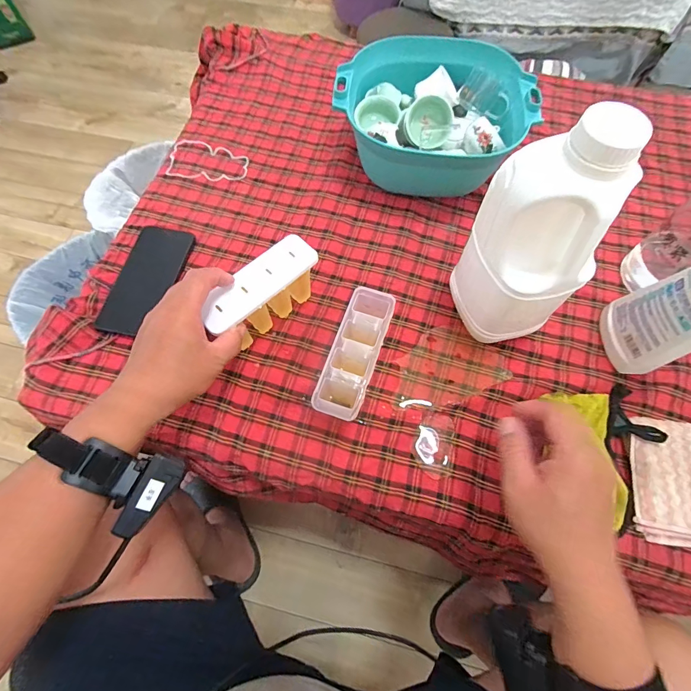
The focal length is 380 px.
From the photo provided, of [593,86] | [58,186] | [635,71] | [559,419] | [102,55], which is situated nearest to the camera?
[559,419]

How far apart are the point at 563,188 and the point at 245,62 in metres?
0.668

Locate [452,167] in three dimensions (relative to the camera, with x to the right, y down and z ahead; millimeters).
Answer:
(144, -241, 516)

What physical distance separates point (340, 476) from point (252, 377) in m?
0.156

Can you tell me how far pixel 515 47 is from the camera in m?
1.109

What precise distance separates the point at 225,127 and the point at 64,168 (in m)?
0.990

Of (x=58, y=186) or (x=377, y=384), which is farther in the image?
(x=58, y=186)

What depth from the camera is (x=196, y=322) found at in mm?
360

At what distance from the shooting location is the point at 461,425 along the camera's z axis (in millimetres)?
440

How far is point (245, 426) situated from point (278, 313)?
0.477ft

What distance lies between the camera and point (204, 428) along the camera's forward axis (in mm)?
439

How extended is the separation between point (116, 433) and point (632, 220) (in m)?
0.710

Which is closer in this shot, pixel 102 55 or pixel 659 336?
pixel 659 336

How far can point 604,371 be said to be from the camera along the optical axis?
464mm

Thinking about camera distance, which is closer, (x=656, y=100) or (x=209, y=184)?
(x=209, y=184)

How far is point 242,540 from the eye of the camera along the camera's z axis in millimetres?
747

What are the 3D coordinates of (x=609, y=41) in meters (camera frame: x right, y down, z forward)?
(0.738, -0.848, 1.066)

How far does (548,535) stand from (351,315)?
0.259 metres

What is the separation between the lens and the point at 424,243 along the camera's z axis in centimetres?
54.3

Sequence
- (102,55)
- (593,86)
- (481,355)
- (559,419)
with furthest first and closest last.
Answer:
(102,55)
(593,86)
(481,355)
(559,419)

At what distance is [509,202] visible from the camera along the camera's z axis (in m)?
0.321

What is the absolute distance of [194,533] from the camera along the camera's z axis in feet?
1.696

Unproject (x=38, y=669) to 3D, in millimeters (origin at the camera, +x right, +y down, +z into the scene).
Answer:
(-277, 293, 344)
